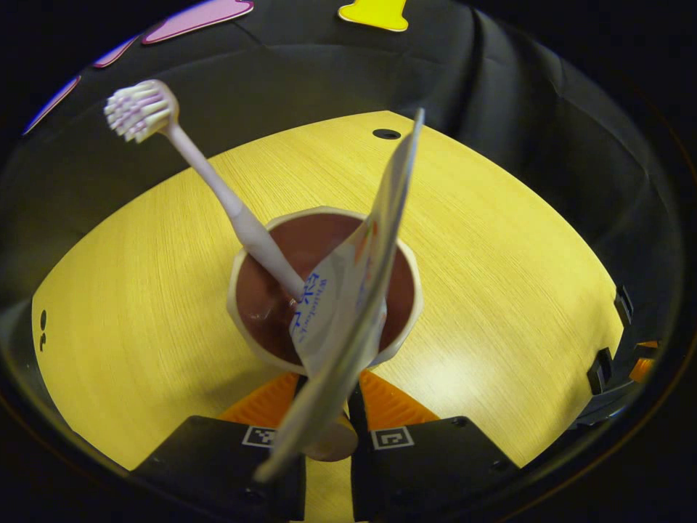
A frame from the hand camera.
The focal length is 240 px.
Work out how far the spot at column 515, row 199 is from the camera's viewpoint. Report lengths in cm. About 30.0 cm.
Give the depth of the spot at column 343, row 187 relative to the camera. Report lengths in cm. Roughly 28.1 cm from the viewpoint.
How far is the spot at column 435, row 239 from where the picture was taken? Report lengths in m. About 0.244 m.
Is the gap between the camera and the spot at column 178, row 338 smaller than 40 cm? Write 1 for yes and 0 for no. 1
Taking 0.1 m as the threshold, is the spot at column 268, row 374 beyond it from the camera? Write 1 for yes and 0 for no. 1
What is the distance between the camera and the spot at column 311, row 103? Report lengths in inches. 13.2 in or so.
